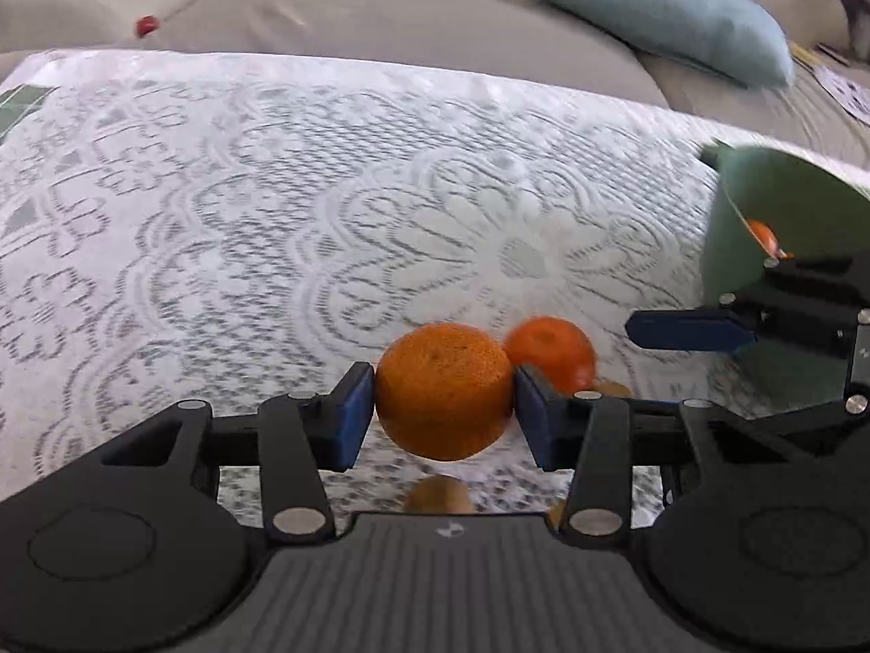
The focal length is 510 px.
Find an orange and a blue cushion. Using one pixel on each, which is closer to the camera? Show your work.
Orange: at (444, 381), depth ≈ 13.7 cm
Blue cushion: at (666, 11), depth ≈ 64.6 cm
Depths: 13.7 < 64.6
Closer: orange
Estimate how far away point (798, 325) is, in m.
0.152
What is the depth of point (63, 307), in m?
0.213
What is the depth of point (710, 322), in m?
0.178
